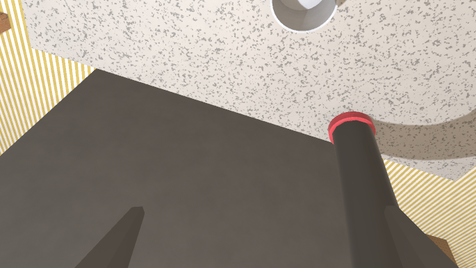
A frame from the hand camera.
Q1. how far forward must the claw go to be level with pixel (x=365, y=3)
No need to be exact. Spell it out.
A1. thirty-six centimetres

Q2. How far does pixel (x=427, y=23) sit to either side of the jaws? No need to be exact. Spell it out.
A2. right: twenty-six centimetres

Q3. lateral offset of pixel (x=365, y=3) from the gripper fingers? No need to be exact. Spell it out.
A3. right: sixteen centimetres

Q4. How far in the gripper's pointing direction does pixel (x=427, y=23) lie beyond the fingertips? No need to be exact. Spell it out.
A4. thirty-five centimetres

